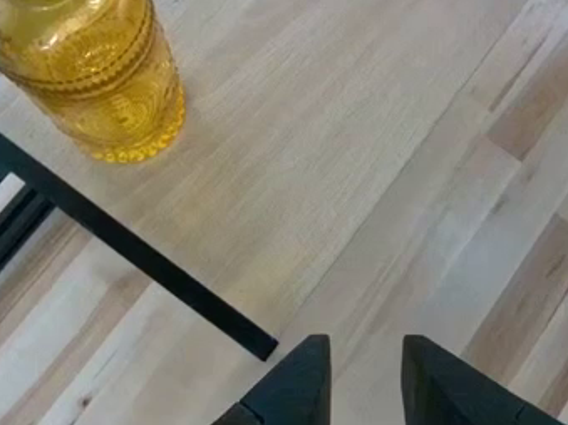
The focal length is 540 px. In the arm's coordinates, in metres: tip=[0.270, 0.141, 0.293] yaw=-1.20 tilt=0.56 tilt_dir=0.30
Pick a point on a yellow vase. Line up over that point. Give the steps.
Yellow vase: at (61, 12)
Going straight down, the gripper lands at: (321, 375)
Offset right in the image: about -0.096 m
Offset up in the image: about 0.118 m
Image right, in the arm's axes = (cos(yaw), sin(yaw)) = (cos(-1.20), sin(-1.20)) = (0.362, -0.932)
Image up, in the arm's axes = (-sin(yaw), cos(yaw)) = (0.932, 0.362)
Move = offset right * image right + offset up * image up = -0.096 * (0.362, -0.932) + 0.118 * (0.932, 0.362) = (0.075, 0.132) m
Target = tip + move = (0.270, 0.141) + (0.075, 0.132) = (0.345, 0.273) m
Distance to move = sqrt(0.075^2 + 0.132^2) = 0.152 m
Lined up before the move (within 0.02 m)? 0.152 >= 0.02, so no
